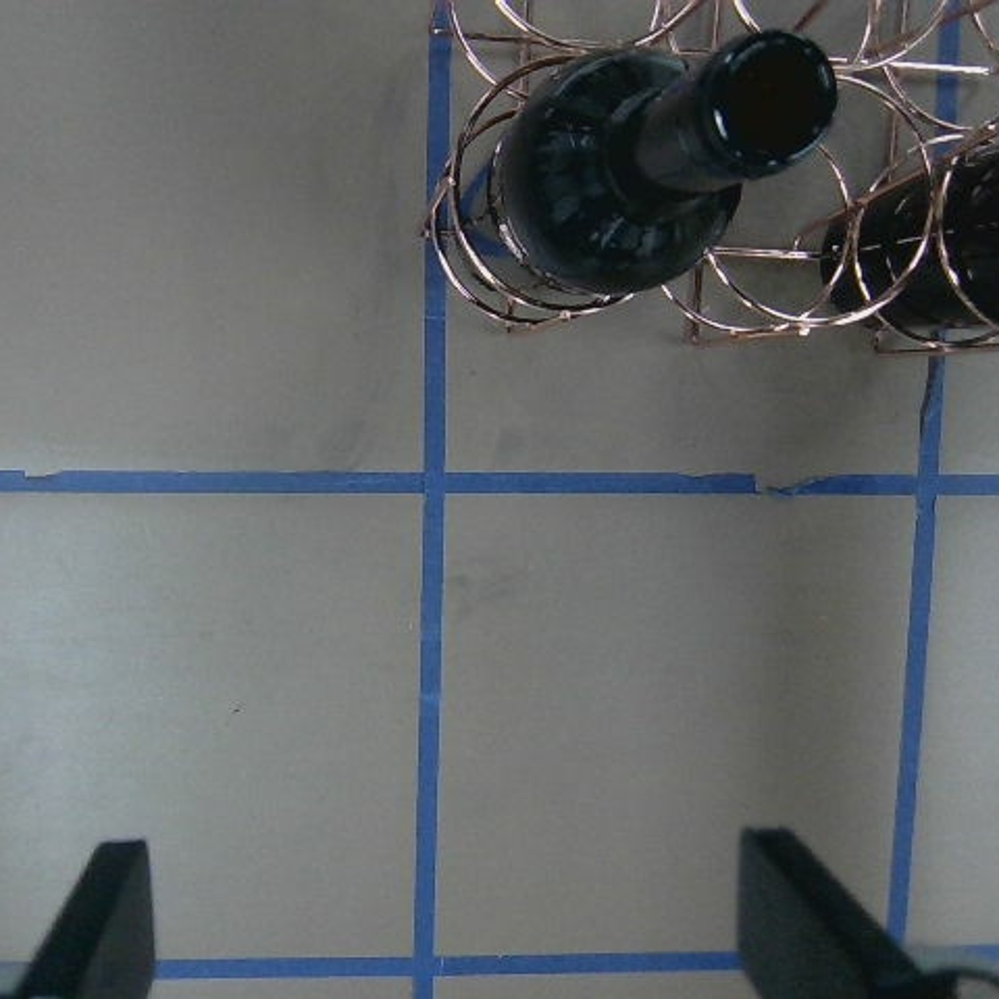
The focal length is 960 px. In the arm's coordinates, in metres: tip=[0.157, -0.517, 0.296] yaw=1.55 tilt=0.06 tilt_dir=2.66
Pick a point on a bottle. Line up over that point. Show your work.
Bottle: at (623, 161)
Going straight down, the gripper lands at: (377, 600)
Gap right in the picture ≈ 0.058 m
Gap up in the picture ≈ 0.140 m
Picture right, in the arm's axes = (cos(yaw), sin(yaw)) = (cos(1.55), sin(1.55)) = (0.021, 1.000)
Picture up, in the arm's axes = (-sin(yaw), cos(yaw)) = (-1.000, 0.021)
Move = gap right · picture right + gap up · picture up = 0.058 · (0.021, 1.000) + 0.140 · (-1.000, 0.021) = (-0.139, 0.061) m
Goal = tip + move = (0.157, -0.517) + (-0.139, 0.061) = (0.018, -0.456) m
Length of the move = √((-0.139)² + 0.061²) = 0.152 m
Lined up to begin with (within 0.02 m)? 0.152 ≥ 0.02, so no
